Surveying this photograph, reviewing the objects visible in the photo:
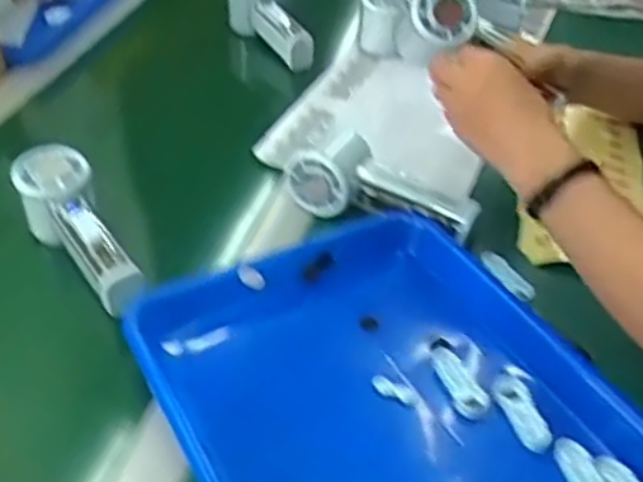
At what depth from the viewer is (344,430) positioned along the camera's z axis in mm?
529

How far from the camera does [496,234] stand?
0.636 meters

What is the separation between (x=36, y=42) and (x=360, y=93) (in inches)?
14.57

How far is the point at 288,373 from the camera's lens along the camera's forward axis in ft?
1.762

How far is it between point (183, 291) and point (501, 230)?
26.2 cm

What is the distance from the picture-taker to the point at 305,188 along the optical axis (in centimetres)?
63.8

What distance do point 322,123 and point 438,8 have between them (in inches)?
7.38

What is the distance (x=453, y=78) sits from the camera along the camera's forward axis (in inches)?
22.69

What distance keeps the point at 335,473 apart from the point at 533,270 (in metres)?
0.219

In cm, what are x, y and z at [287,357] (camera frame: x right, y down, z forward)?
(-2.4, 8.0, 53.9)

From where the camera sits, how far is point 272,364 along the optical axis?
1.762ft

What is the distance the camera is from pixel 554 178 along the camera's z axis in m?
0.526

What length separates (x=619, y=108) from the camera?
2.419 feet

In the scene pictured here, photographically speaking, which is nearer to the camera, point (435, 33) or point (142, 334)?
point (142, 334)

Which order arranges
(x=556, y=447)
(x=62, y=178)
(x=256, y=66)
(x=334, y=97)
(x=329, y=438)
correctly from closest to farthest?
(x=556, y=447), (x=329, y=438), (x=62, y=178), (x=334, y=97), (x=256, y=66)

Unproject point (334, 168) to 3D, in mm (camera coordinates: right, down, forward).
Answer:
(10, -57, 615)

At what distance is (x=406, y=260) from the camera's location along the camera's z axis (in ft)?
1.953

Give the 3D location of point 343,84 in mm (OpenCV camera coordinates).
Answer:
(22, -160, 804)

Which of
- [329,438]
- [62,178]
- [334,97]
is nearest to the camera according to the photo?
[329,438]

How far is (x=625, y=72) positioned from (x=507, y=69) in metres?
0.181

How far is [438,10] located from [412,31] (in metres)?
0.027

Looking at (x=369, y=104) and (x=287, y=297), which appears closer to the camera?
(x=287, y=297)

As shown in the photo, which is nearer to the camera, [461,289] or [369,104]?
[461,289]
